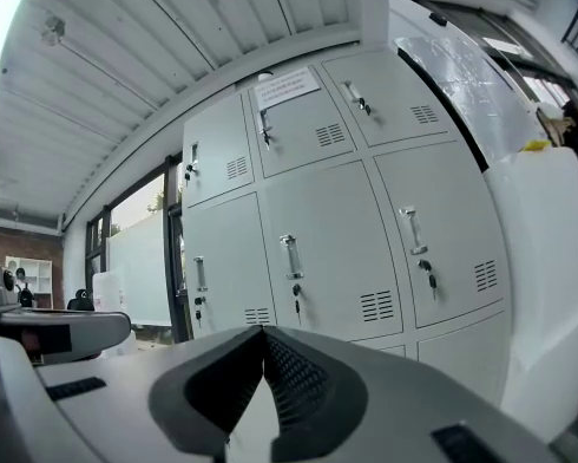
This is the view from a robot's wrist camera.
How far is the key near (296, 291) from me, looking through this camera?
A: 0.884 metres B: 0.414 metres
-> B
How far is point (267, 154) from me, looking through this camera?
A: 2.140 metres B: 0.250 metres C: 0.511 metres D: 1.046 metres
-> C
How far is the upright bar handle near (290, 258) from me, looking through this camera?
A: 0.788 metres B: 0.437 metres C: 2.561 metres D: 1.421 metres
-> B
